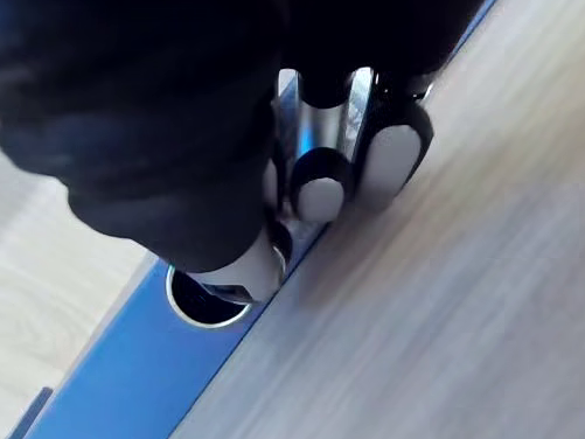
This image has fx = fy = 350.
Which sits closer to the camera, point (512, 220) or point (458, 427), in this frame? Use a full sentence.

Between point (458, 427) and point (512, 220), the nearer to the camera turns out to be point (458, 427).

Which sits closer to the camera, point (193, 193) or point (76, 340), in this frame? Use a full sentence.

Between point (76, 340) and point (193, 193), the nearer to the camera turns out to be point (193, 193).

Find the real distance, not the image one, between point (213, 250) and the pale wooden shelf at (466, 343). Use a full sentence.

The real-world distance between point (213, 250) and the pale wooden shelf at (466, 343) is approximately 5.8 centimeters.

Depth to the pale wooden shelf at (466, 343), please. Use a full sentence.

The pale wooden shelf at (466, 343) has a depth from the camera of 7.5 centimeters.

